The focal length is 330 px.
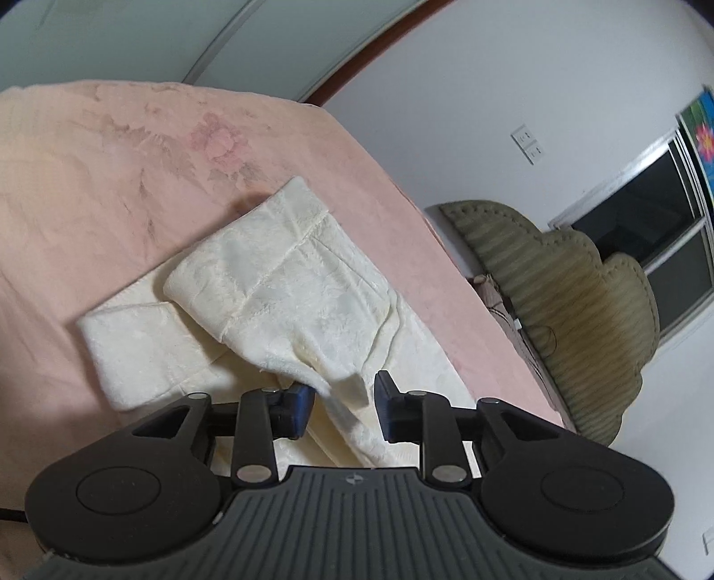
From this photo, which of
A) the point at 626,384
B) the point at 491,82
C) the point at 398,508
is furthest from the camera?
the point at 626,384

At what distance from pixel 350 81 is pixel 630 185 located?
151.6 centimetres

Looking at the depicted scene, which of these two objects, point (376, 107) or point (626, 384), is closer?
point (376, 107)

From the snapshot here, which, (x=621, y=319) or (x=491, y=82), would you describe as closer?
(x=491, y=82)

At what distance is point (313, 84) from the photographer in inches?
49.62

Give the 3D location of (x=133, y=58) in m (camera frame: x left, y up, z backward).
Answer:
(0.468, 0.514, -0.437)

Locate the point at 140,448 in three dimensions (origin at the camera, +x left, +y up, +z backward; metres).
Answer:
(0.053, -0.036, -0.064)

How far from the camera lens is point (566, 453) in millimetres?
61

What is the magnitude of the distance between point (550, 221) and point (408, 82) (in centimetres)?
93.1

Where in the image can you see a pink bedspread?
[89,178]

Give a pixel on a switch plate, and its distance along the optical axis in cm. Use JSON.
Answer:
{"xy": [526, 139], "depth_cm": 124.4}

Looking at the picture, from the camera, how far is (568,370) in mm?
1566

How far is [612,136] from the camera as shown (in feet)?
3.61

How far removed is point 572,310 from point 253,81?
1.74 meters

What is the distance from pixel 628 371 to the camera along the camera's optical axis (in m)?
1.48

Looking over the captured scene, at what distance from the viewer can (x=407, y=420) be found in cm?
9.8

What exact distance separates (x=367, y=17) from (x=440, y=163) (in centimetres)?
73.5

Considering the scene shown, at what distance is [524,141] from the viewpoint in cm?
124.7

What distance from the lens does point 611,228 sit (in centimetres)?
132.0

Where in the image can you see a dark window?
(646,222)
